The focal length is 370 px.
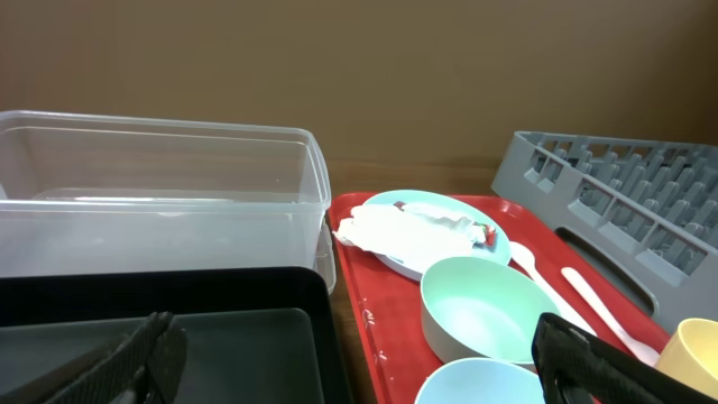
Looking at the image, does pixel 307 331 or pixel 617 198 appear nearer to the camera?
pixel 307 331

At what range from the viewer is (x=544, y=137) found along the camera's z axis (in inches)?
24.07

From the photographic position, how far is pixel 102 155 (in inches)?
15.49

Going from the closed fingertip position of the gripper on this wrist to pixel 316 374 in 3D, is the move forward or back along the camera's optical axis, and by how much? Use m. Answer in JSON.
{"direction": "forward", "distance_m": 0.180}

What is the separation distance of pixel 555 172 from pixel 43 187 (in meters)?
0.632

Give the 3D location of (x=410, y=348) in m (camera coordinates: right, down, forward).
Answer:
(0.042, 0.123, 0.309)

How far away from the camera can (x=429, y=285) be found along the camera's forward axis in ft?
1.046

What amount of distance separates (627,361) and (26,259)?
0.341 m

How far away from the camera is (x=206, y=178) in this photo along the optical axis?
43.4 cm

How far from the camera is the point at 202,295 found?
0.977 ft

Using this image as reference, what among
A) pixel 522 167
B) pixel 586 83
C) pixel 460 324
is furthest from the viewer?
pixel 586 83

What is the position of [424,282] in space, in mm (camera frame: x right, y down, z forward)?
(55, 68, 312)

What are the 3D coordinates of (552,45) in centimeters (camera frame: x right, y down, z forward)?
(33.6, -27.6, 63.1)

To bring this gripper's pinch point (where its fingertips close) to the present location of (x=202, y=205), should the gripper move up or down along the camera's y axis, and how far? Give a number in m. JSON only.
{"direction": "up", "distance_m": 0.032}

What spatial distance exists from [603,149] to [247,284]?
671 millimetres

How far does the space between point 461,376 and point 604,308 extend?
0.233 m

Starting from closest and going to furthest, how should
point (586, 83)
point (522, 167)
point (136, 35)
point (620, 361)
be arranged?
point (620, 361) → point (136, 35) → point (522, 167) → point (586, 83)

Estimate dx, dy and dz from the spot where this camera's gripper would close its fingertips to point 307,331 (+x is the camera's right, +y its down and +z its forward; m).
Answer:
(-0.043, 0.075, 0.213)

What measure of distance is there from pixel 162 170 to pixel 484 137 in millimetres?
544

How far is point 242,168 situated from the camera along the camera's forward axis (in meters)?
0.435

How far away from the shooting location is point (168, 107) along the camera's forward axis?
1.765 feet

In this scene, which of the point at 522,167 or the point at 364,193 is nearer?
the point at 364,193

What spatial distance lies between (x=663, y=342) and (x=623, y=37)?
56.8 cm

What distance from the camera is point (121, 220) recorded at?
0.257 m

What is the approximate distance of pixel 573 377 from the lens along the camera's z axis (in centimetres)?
7.8

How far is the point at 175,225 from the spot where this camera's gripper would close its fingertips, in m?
0.219

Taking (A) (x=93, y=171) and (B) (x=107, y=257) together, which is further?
(A) (x=93, y=171)
